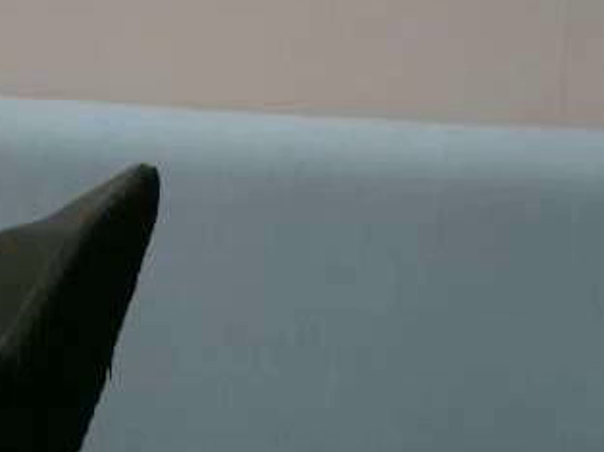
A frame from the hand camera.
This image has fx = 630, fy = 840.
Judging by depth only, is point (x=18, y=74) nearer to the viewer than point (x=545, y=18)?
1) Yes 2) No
2) No
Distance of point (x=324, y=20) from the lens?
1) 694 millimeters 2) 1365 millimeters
1) 694 millimeters
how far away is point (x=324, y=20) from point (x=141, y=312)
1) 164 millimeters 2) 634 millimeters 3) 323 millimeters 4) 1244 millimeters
3) 323 millimeters
